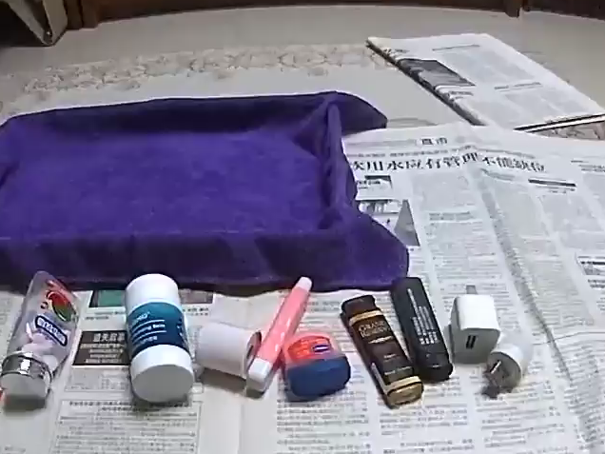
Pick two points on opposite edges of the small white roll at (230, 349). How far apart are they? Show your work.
Physical span ≈ 3.5 cm
Endpoints: (195, 340), (253, 356)
Span in pixels = √((253 − 195)² + (356 − 340)²) = 60 px
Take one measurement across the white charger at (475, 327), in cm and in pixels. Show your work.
Physical span ≈ 4.4 cm
Endpoints: (475, 288), (475, 362)
Span in pixels = 362 − 288 = 74 px
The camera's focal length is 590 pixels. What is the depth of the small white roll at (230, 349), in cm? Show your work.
Depth = focal length × physical span / span in pixels = 590 × 3.5 / 60 = 34.4 cm
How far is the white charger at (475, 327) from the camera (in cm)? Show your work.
Depth = focal length × physical span / span in pixels = 590 × 4.4 / 74 = 35.1 cm
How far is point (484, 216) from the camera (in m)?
0.437
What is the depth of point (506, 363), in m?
0.322
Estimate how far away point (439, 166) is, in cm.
48.7
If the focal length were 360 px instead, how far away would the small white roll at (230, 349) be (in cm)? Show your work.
Depth = focal length × physical span / span in pixels = 360 × 3.5 / 60 = 21.0 cm
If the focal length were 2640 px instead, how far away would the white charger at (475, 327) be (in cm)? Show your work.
Depth = focal length × physical span / span in pixels = 2640 × 4.4 / 74 = 157.0 cm
